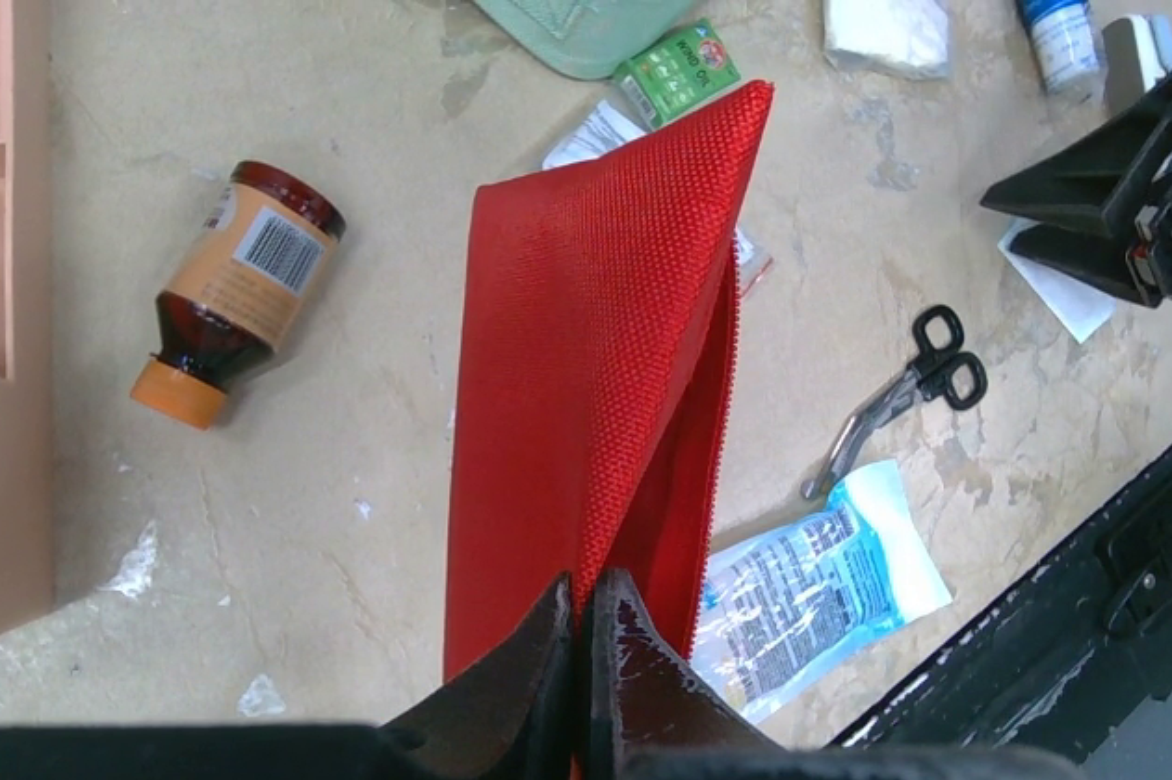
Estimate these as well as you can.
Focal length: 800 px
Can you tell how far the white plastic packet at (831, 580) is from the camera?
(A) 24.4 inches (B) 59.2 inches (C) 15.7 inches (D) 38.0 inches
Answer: C
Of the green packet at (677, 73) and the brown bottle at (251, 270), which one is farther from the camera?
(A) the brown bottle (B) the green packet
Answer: B
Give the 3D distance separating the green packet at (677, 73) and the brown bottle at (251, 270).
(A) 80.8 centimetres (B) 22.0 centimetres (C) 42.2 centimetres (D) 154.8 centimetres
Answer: B
